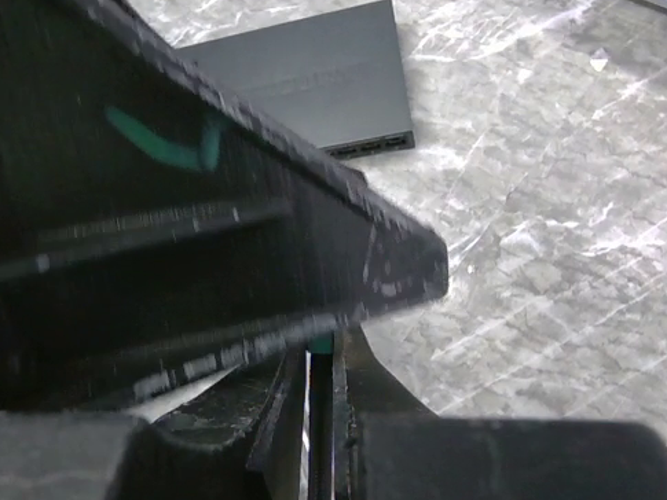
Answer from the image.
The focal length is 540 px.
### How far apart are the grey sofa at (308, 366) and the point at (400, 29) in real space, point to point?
I can't spot any grey sofa.

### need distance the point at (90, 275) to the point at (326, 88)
30 centimetres.

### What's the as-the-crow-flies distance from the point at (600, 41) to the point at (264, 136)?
35 centimetres.

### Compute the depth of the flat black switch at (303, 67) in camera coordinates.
36 centimetres.

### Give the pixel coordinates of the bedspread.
I don't see the bedspread anywhere in the frame.

